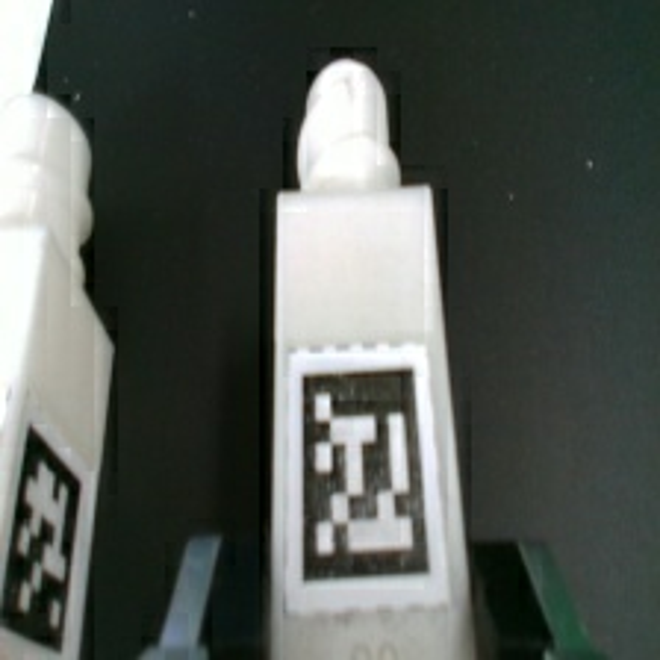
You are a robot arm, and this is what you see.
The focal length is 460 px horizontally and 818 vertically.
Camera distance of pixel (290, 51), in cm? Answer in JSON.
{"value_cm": 14}
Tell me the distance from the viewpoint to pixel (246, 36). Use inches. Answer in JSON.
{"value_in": 6}
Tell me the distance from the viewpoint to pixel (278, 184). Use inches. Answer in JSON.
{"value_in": 5}
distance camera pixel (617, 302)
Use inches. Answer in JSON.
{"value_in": 5}
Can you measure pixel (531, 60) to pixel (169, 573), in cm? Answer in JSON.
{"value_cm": 13}
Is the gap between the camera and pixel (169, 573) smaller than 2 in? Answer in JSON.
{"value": false}
